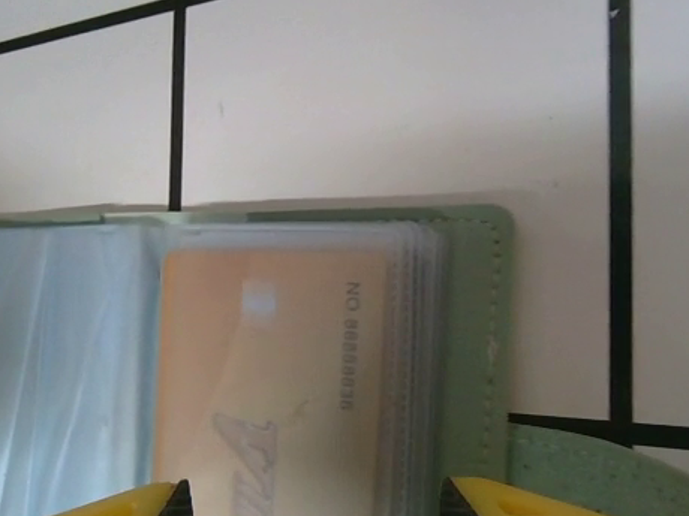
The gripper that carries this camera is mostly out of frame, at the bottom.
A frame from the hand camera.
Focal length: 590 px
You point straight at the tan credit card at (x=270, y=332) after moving 0.9 cm to the left and 0.9 cm up.
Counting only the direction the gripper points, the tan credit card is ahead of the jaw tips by 4.0 cm.
